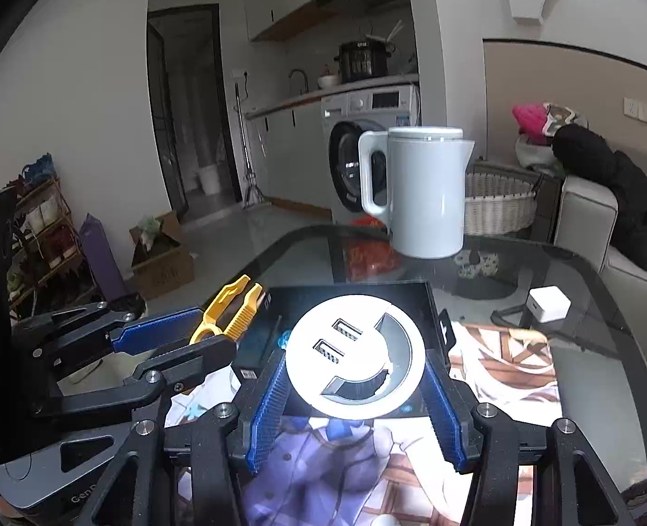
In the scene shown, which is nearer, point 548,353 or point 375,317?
point 375,317

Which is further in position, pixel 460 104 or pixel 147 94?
pixel 147 94

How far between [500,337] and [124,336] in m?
0.36

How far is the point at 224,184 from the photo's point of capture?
3430 millimetres

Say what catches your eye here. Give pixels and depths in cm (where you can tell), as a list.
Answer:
- white kettle (427, 192): 42.9 cm
- black box (415, 298): 27.5 cm
- glass table (595, 349)
- round USB hub (353, 356): 10.7 cm

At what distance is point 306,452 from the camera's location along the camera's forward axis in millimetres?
204

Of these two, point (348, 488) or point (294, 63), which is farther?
point (294, 63)

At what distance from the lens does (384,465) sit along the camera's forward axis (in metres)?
0.18

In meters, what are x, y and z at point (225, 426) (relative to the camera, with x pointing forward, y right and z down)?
(0.068, -0.029, 0.045)

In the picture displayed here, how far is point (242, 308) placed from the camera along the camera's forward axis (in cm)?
14.5

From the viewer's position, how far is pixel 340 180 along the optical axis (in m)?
1.51

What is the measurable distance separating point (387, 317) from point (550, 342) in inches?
11.41

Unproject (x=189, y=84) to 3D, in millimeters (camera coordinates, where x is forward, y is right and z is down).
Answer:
(2875, -1816, -2368)

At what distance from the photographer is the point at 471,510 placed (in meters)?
0.04

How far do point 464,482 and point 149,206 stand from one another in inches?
74.20

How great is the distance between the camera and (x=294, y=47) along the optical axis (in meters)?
2.12

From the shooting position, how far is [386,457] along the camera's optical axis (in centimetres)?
18.8

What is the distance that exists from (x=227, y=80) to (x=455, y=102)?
6.623 ft
